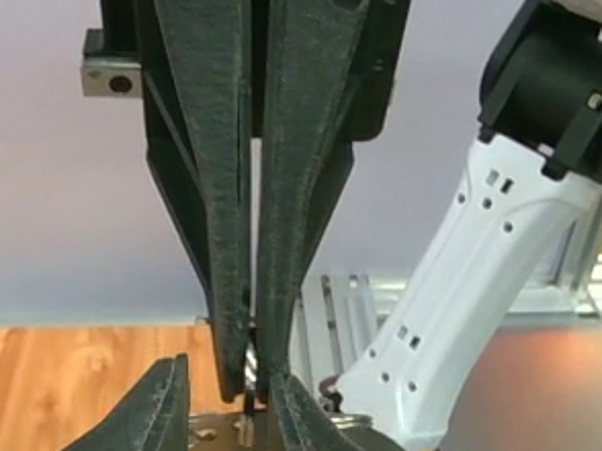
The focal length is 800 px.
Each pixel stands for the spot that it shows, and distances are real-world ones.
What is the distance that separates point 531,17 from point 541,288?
456 millimetres

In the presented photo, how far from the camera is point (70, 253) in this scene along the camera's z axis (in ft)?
2.627

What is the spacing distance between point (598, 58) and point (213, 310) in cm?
33.9

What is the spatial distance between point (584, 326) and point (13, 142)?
0.579m

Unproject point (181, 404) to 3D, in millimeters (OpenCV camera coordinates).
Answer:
(-21, 31, 137)

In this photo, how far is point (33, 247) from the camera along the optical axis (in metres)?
0.791

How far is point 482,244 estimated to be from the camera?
0.464 m

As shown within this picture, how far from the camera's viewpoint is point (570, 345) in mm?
789

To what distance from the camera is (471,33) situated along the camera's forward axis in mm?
713

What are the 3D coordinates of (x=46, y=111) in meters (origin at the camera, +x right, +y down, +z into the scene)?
(-0.229, -0.102, 0.708)

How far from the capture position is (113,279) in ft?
2.708

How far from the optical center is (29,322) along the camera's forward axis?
33.17 inches

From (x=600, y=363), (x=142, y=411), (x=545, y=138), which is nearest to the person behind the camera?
(x=142, y=411)

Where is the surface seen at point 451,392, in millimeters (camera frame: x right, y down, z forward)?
(91, 102, 494)

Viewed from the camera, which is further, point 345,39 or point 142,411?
point 345,39

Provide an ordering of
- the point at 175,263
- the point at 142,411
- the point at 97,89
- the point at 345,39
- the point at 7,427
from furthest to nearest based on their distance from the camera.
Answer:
the point at 175,263 > the point at 7,427 > the point at 97,89 > the point at 345,39 > the point at 142,411

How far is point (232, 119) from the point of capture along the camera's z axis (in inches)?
5.90

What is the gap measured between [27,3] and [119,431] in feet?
2.038

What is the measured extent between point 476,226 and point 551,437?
31.5cm

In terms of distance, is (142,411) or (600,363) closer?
(142,411)

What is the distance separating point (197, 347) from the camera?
2.500 feet

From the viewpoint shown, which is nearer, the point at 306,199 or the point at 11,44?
the point at 306,199

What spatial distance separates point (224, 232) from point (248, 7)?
4.2cm
